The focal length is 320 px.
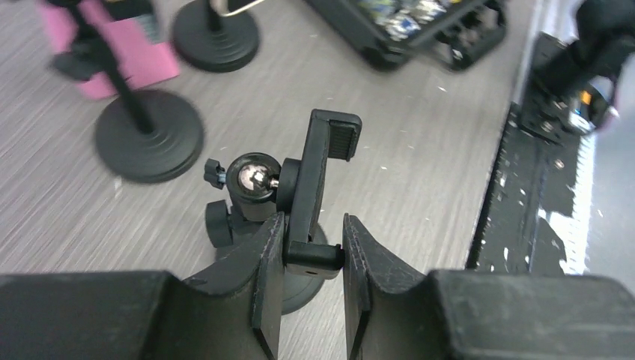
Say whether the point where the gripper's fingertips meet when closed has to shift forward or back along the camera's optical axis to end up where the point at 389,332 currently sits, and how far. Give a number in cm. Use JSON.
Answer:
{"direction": "back", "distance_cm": 9.5}

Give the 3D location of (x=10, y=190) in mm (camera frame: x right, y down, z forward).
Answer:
(-303, 10, 316)

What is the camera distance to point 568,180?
428 millimetres

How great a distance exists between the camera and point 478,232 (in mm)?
383

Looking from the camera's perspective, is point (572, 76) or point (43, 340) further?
point (572, 76)

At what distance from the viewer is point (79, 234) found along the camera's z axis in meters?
0.312

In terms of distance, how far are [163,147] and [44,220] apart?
0.130 metres

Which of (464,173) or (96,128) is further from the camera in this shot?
(464,173)

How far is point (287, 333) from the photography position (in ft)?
1.017

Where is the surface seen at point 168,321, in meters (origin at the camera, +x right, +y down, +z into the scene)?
(-0.017, 0.016, 0.037)

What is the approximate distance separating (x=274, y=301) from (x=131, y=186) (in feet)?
0.979

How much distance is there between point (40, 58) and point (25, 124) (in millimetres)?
88

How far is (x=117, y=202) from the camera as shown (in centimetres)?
32.9

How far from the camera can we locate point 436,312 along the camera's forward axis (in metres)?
0.036

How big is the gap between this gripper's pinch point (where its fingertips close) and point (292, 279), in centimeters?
17.8

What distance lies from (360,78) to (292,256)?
360 mm

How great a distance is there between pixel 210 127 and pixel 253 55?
116mm

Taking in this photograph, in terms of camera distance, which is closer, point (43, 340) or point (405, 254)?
point (43, 340)

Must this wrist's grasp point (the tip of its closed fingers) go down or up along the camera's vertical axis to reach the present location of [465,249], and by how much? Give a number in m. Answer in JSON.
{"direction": "down", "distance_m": 0.061}

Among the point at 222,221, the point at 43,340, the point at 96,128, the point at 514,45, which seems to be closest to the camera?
the point at 43,340

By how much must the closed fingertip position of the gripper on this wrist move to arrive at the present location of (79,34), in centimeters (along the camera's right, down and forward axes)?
(-16.0, -11.8, 7.0)

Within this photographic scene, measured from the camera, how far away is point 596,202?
42.2cm

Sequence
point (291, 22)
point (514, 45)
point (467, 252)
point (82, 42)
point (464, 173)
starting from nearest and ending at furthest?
point (82, 42) < point (467, 252) < point (464, 173) < point (291, 22) < point (514, 45)

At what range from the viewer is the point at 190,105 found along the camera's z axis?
1.205 feet

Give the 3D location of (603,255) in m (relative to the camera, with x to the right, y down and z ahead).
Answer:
(0.352, 0.092, 0.394)

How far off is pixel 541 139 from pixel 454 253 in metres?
0.225

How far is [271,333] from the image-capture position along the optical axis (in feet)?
0.309
